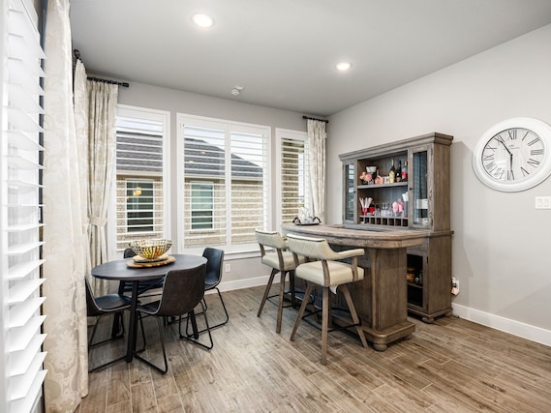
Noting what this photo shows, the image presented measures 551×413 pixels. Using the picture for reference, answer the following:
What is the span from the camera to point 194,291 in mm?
2329

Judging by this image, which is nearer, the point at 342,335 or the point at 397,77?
the point at 342,335

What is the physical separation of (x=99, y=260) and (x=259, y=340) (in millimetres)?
2127

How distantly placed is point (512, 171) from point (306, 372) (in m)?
2.74

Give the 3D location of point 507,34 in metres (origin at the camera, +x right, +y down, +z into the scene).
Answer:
(2.24, -1.66, 2.65)

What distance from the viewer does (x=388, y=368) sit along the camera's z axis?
2221 mm

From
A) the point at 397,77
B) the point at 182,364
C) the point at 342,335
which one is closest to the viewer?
the point at 182,364

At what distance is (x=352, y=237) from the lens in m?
2.50

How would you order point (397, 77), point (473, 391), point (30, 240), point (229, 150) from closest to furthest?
point (30, 240), point (473, 391), point (397, 77), point (229, 150)

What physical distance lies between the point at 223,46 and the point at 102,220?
2389mm

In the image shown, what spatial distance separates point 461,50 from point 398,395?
333 cm

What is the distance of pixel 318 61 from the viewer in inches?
126

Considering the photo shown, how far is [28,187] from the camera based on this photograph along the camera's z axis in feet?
5.00

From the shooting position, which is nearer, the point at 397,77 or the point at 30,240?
the point at 30,240

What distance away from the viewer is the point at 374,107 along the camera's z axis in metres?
4.31

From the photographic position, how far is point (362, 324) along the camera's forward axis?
8.71 feet

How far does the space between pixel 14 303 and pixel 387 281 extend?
2.52m

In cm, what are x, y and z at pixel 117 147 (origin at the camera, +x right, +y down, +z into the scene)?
(-200, -75, 370)

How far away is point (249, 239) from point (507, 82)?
3756 millimetres

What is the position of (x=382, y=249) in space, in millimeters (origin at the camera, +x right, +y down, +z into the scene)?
(968, 386, 2539)

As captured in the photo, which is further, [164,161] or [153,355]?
[164,161]

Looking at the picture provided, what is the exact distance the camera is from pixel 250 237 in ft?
15.1

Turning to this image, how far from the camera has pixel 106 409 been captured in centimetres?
186
